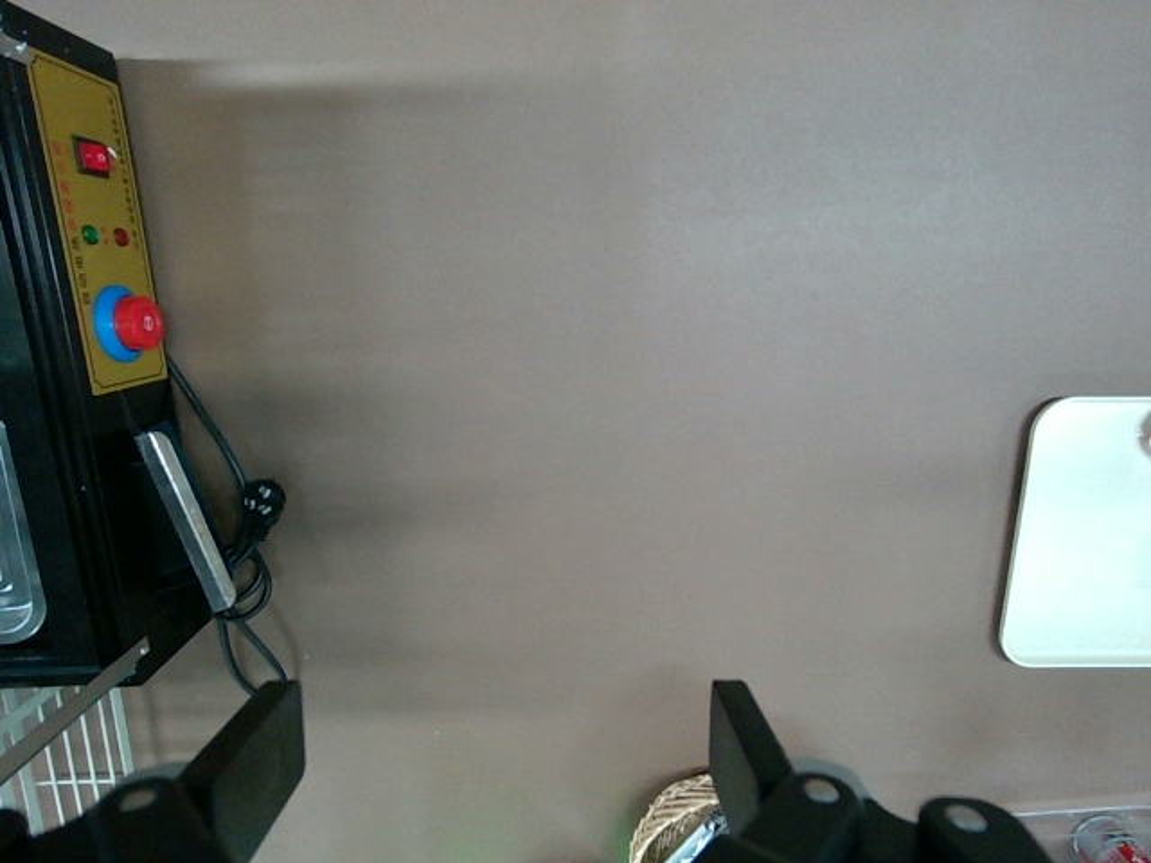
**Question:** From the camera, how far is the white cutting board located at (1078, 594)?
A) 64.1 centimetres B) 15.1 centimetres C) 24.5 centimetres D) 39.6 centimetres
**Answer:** A

